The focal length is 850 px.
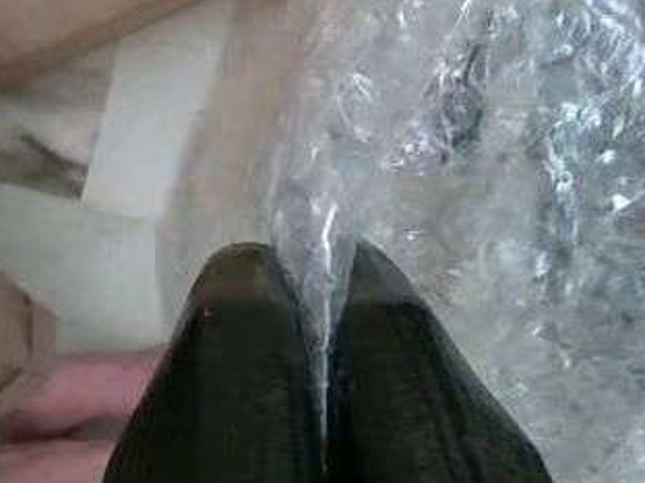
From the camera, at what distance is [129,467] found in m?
0.065

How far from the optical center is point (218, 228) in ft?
2.635

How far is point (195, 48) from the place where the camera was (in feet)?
2.858

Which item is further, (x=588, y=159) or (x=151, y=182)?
(x=151, y=182)

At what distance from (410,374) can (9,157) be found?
0.869m

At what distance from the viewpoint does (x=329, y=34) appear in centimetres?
10.4

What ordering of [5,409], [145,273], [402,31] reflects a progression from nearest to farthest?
[402,31]
[5,409]
[145,273]

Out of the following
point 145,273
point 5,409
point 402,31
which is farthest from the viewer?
point 145,273

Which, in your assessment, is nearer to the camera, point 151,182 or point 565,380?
point 565,380

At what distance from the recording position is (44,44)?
0.803 m

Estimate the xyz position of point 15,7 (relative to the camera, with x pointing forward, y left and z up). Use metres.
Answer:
(0.741, 0.283, 0.216)

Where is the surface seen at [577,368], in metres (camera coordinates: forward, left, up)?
(0.120, -0.034, -0.017)

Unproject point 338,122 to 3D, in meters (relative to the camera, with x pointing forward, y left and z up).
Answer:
(0.098, -0.002, 0.014)

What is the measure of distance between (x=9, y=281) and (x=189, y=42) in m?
0.369

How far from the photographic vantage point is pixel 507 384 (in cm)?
11.7

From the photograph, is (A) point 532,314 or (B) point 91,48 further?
(B) point 91,48

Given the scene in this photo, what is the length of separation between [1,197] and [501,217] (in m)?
0.813

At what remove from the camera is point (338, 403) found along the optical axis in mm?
72

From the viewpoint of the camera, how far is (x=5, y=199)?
33.35 inches

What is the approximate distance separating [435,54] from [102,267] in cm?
73.5

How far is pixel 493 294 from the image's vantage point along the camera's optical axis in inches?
4.72

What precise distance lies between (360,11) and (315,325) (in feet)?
0.146
